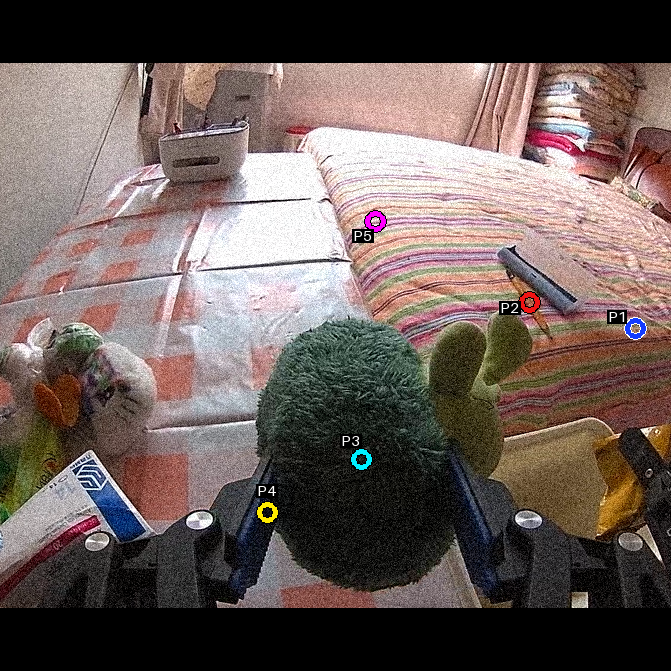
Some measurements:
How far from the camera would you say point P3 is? 96 millimetres
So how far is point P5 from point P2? 301 millimetres
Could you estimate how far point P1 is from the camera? 437 millimetres
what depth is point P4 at 89 millimetres
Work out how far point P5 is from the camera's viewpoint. 614 millimetres
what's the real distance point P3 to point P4 30 millimetres
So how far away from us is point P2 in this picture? 436 millimetres
